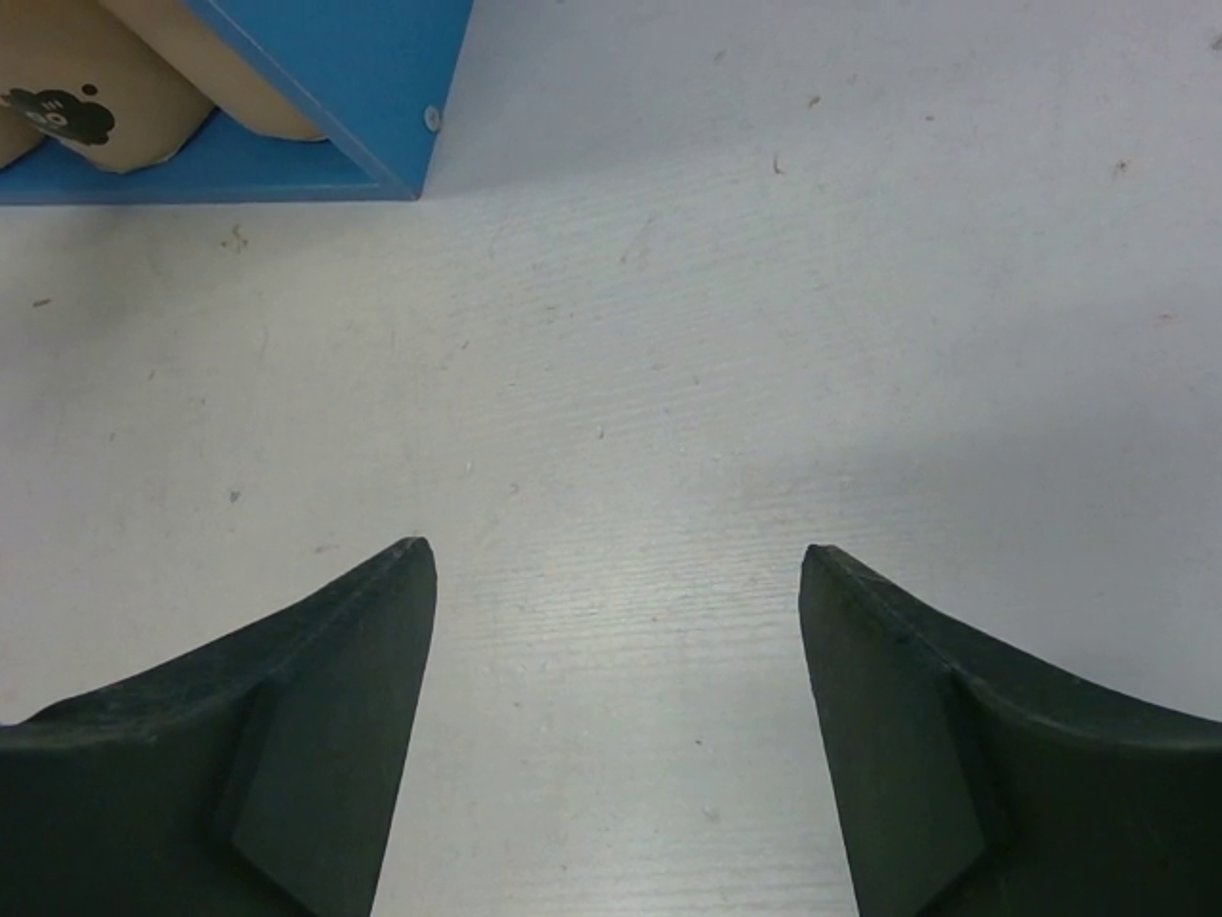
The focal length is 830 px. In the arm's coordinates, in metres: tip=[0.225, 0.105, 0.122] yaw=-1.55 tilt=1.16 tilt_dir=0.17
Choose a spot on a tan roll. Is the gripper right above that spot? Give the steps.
Tan roll: at (44, 52)
Where the gripper would land: (751, 611)
Offset right in the image ≈ -0.267 m
Offset up in the image ≈ 0.226 m
Image right, in the arm's axes = (cos(yaw), sin(yaw)) = (cos(-1.55), sin(-1.55)) = (0.021, -1.000)
Image up, in the arm's axes = (-sin(yaw), cos(yaw)) = (1.000, 0.021)
Move = offset right · image right + offset up · image up = -0.267 · (0.021, -1.000) + 0.226 · (1.000, 0.021) = (0.220, 0.272) m
Target = tip + move = (0.225, 0.105) + (0.220, 0.272) = (0.445, 0.377) m
Distance to move = √(0.220² + 0.272²) = 0.350 m
Lined up (within 0.02 m)? 0.350 ≥ 0.02, so no
